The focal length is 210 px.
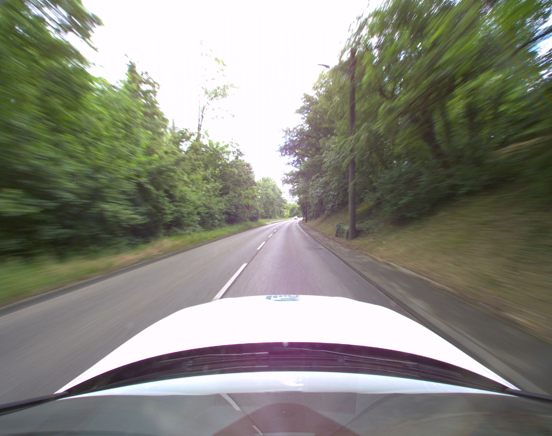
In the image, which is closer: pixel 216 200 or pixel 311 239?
pixel 311 239

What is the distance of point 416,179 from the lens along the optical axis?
8628 mm

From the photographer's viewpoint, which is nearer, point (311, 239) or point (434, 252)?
point (434, 252)

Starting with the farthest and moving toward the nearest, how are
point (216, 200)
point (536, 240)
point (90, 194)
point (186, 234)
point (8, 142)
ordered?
point (216, 200), point (186, 234), point (90, 194), point (8, 142), point (536, 240)

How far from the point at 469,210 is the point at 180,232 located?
12906 millimetres

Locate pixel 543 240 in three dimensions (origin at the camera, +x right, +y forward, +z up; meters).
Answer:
(4.99, 3.91, -0.44)

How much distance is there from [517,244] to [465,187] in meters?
3.44

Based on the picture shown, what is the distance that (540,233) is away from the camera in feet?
13.2

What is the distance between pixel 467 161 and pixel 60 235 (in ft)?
42.8

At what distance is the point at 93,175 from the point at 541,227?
11396 millimetres

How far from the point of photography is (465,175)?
724 centimetres

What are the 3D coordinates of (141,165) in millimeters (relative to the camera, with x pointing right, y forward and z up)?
(-5823, 8664, 2129)

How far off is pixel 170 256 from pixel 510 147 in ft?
47.1

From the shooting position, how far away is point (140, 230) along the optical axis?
10.8m

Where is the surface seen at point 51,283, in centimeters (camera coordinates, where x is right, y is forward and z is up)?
(-486, 439, -140)

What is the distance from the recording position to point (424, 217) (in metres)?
7.68

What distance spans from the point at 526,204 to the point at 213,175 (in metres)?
24.1

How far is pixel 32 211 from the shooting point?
4445 millimetres

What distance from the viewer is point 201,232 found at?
45.4 feet

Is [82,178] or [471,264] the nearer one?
[471,264]

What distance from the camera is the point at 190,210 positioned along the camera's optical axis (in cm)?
1348

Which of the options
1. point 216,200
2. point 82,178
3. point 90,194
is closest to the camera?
point 90,194

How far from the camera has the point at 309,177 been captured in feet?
87.5
